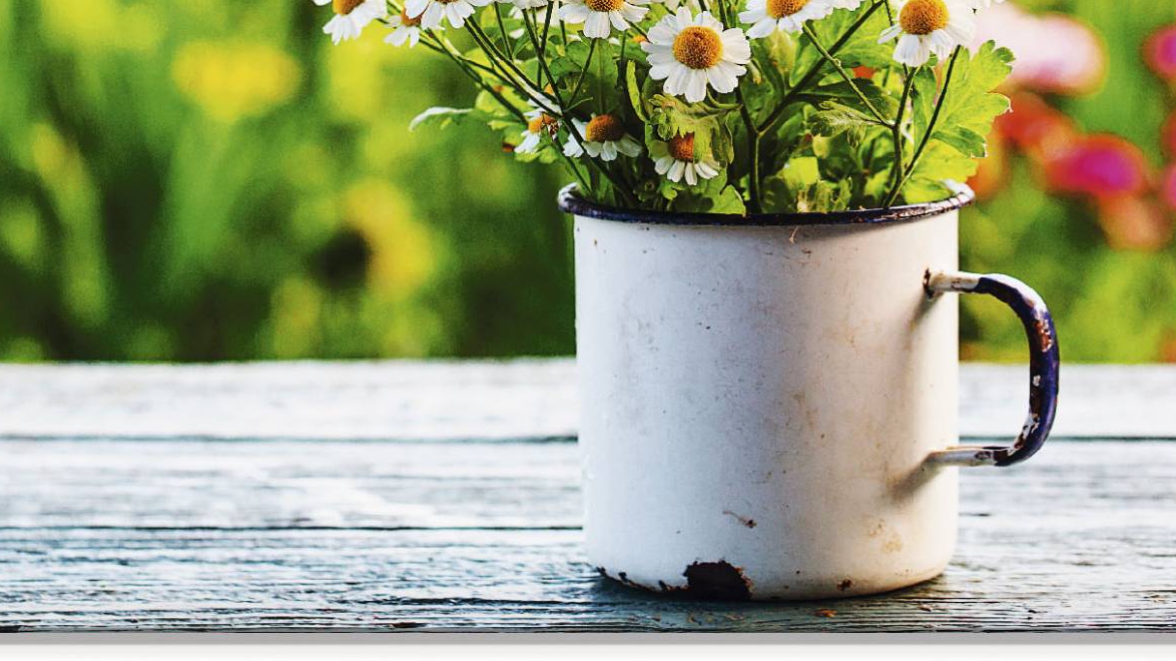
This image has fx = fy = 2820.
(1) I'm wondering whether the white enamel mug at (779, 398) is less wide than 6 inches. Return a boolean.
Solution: True
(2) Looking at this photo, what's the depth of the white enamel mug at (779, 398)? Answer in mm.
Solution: Its depth is about 613 millimetres.
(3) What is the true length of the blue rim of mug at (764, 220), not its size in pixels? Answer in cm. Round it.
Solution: Around 9 centimetres, longest side.
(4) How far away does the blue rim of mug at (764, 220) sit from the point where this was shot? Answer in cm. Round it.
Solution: Approximately 60 centimetres.
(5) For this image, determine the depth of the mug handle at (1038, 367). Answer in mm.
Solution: The depth is 619 millimetres.
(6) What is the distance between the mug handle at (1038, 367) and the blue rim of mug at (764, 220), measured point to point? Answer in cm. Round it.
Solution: I'd say 7 centimetres.
